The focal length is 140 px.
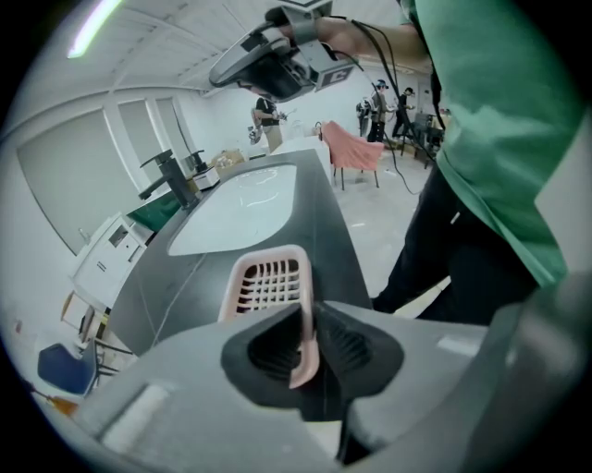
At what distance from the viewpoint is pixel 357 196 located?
5.540ft

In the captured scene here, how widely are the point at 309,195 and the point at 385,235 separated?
116.2 cm

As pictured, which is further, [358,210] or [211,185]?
[358,210]

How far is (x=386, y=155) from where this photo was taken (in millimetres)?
2824

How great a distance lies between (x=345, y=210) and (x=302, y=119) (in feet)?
13.060

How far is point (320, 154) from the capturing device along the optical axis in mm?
1649

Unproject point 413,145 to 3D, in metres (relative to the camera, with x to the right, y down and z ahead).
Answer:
(2.828, -2.267, 2.671)

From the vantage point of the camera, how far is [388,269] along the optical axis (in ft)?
3.073

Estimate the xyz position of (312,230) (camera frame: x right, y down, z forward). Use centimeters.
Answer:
(1.4, -0.5, 20.2)

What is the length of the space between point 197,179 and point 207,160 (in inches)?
167.66

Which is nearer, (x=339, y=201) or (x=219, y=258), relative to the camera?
(x=219, y=258)

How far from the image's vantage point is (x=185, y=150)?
2698 mm

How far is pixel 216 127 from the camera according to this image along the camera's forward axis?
354.7 centimetres

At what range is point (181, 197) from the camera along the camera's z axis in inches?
13.46

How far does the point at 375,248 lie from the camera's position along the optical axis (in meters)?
1.089

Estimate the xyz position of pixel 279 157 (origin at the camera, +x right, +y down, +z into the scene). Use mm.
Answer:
(-105, -353, 596)

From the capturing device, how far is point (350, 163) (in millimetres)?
1624

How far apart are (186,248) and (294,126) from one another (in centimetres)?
494.3

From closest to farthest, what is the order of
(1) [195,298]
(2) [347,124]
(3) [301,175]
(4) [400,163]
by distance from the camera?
(1) [195,298] → (3) [301,175] → (4) [400,163] → (2) [347,124]

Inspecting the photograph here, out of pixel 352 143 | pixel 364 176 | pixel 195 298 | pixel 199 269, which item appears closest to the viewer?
pixel 195 298

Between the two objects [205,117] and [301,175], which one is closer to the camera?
[301,175]

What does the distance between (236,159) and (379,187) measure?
2.703 m

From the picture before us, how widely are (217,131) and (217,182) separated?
5.159 metres
